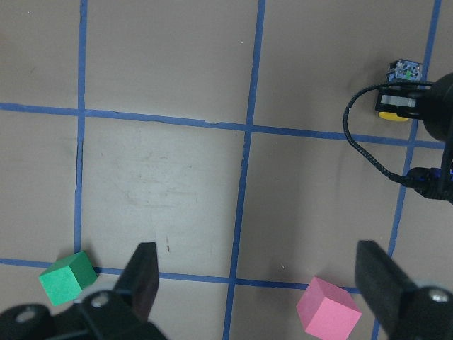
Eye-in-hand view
**How far does the green cube at pixel (65, 279) sit to either side of the jaws (centimeters)? No need to be exact.**
My estimate is 25 centimeters left.

**I want to know how far the green cube at pixel (65, 279) is from the camera. I need it in centimeters. No need to be exact.**
I'd say 45 centimeters.

**What lateral correction lines the TCP up with the pink cube at pixel (329, 313) (centimeters)? No need to be exact.**
About 12 centimeters right.

**What's the along-axis gap between the gripper tips and the pink cube at pixel (329, 313) (centimeters)? No need to be exact.**
27 centimeters ahead.

